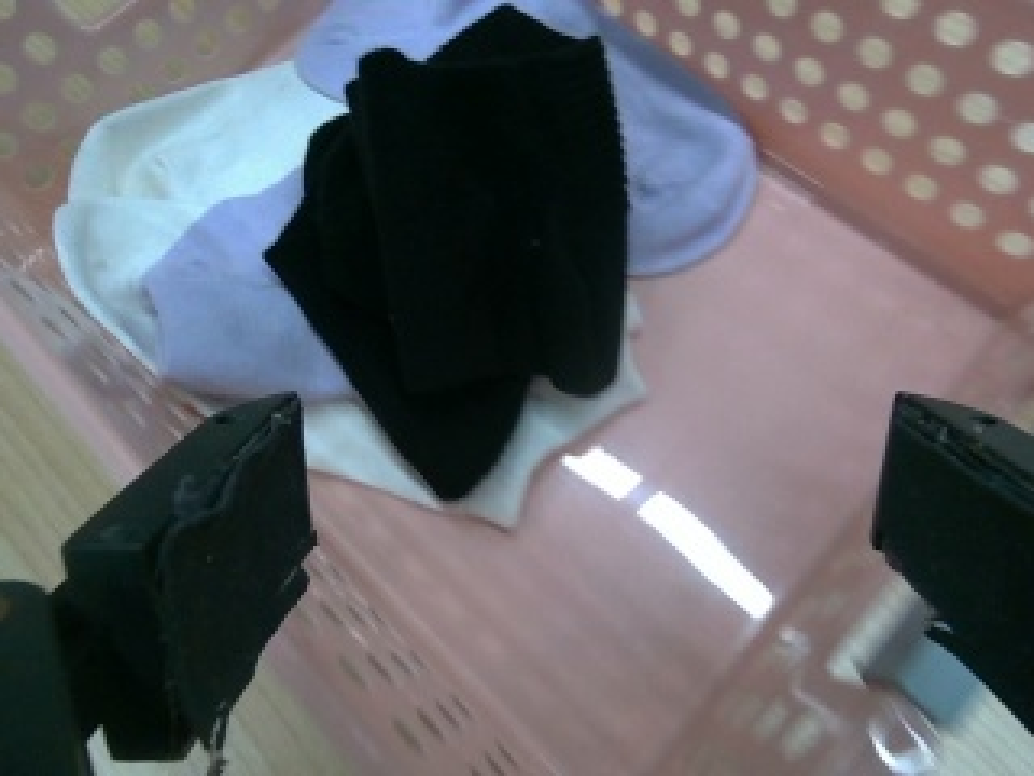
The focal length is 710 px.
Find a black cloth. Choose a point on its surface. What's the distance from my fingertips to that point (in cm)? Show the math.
Where the fingertips would meet: at (584, 428), depth ≈ 11.2 cm
Black cloth: at (447, 257), depth ≈ 19.2 cm
Ahead = object depth - fingertip depth = 19.2 - 11.2 = 8.0 cm
Right of the fingertips ≈ -3.1 cm
Down from the fingertips ≈ -4.2 cm
Distance = √(ahead² + right² + down²) = √(8.0² + (-3.1)² + (-4.2)²) = 9.6 cm
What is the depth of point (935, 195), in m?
0.20
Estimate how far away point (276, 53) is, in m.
0.28
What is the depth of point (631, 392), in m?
0.21
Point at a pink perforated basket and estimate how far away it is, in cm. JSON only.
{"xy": [964, 244], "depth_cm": 20.8}
